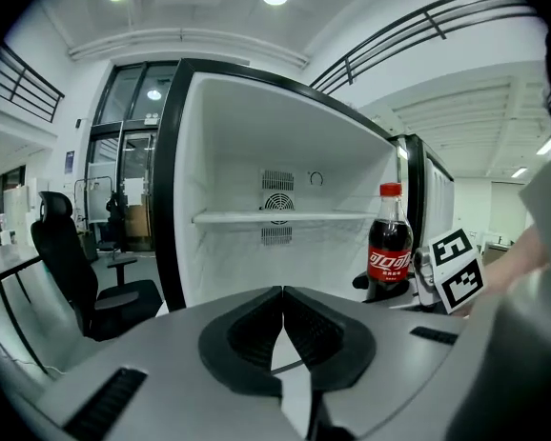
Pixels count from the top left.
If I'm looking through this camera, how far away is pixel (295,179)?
0.388 m

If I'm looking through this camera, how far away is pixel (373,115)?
1.605 m

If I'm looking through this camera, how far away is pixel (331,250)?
0.430 m

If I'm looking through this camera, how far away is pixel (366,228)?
0.319 m

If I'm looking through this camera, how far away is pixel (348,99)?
1.599 m

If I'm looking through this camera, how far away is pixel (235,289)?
0.359 m

